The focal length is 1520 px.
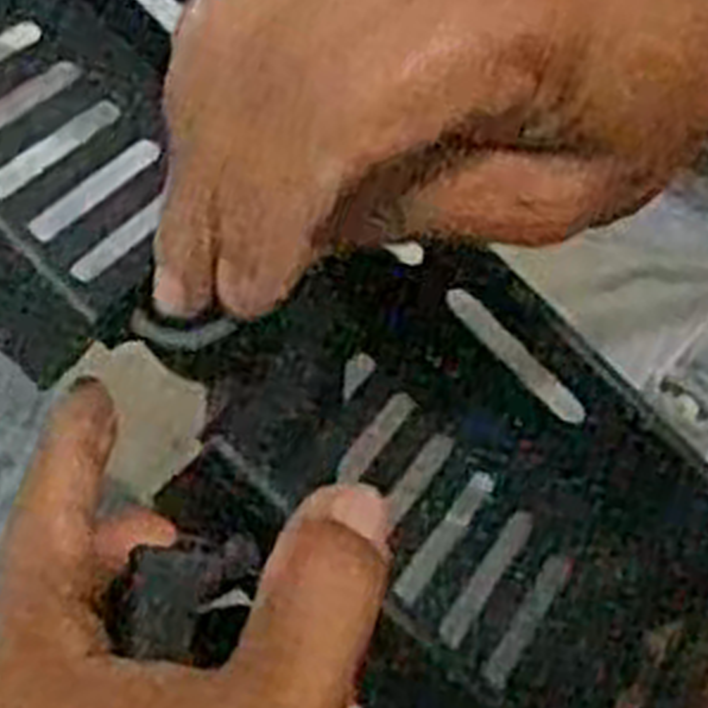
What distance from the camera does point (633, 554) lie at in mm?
397

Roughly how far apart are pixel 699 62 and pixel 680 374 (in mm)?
223

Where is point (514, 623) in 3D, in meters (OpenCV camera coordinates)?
(0.040, 0.067, 0.384)

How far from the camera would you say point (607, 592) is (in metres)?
0.391

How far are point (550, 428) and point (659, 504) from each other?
35mm

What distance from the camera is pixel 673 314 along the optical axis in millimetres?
543

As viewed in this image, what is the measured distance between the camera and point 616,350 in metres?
0.531

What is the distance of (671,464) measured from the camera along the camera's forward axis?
16.13 inches

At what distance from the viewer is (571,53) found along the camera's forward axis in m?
0.271

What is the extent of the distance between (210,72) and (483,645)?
6.66 inches

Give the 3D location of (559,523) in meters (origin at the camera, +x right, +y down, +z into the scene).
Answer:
(0.054, 0.044, 0.400)

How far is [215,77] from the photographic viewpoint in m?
0.280

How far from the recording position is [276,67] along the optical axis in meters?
0.269

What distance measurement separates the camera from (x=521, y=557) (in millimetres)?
394

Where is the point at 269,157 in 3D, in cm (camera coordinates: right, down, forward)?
(-1.5, -3.5, 27.2)

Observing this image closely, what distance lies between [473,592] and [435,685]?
28 millimetres

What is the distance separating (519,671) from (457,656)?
16mm
